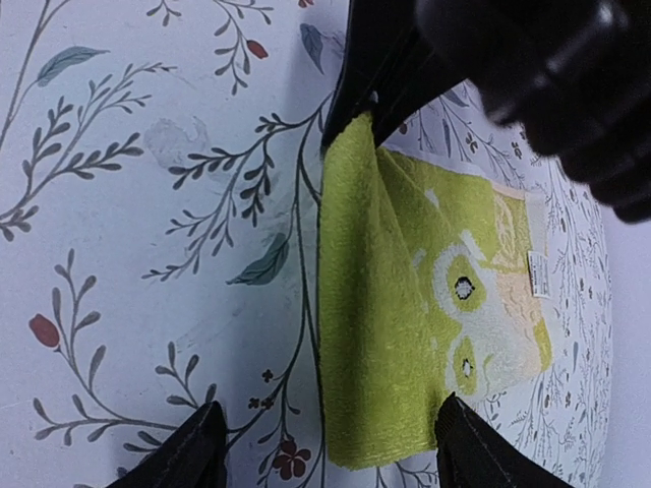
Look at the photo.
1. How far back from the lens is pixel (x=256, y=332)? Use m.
0.110 metres
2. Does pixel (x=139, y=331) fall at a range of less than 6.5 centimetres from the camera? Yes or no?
No
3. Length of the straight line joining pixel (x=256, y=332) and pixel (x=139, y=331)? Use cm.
3.8 centimetres
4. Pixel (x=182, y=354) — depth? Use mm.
96 millimetres
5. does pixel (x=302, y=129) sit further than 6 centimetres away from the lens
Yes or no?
Yes
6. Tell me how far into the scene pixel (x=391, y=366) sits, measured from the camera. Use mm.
103 millimetres
